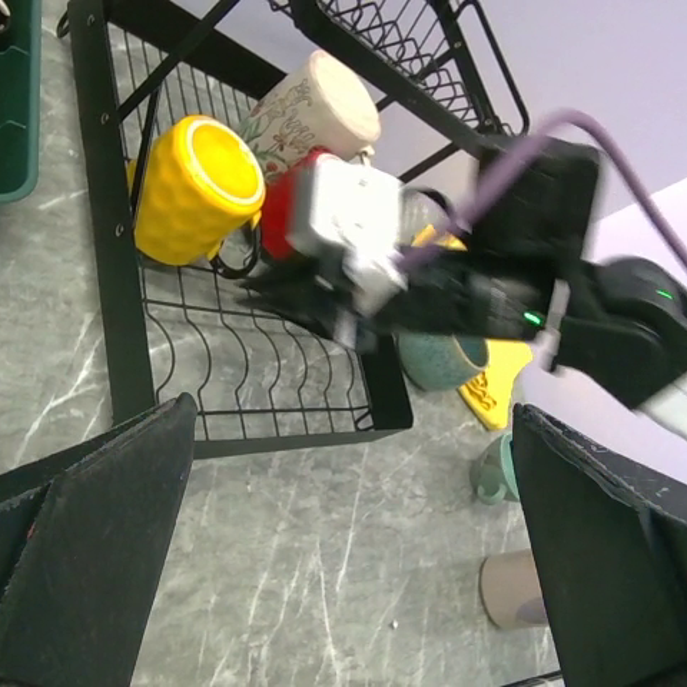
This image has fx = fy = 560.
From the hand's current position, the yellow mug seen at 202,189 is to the left.
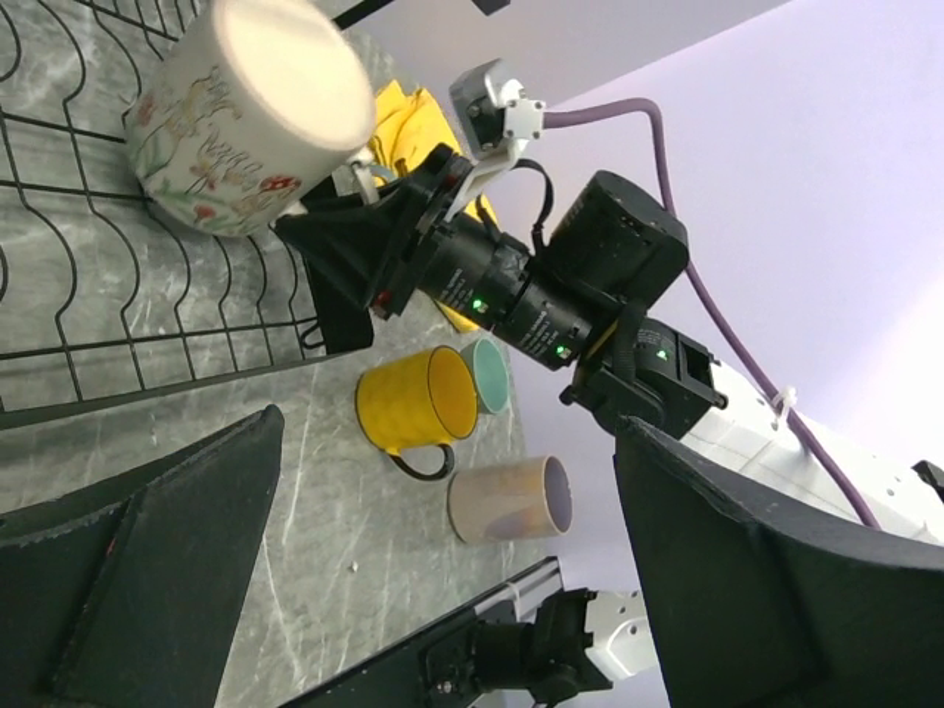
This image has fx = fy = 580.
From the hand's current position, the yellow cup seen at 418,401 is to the left.
